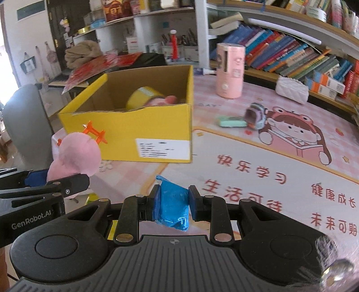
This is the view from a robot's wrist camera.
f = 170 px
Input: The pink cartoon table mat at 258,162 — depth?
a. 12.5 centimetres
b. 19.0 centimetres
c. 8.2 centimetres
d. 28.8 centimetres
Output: d
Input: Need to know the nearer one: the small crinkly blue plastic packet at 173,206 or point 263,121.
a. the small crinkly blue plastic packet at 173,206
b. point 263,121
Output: a
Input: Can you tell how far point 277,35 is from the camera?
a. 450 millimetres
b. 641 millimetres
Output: a
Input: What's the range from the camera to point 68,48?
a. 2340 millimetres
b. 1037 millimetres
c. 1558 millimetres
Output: c
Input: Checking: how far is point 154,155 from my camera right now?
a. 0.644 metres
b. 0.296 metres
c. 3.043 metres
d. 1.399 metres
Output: b
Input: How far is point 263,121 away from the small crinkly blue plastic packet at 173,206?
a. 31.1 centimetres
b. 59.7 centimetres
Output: a
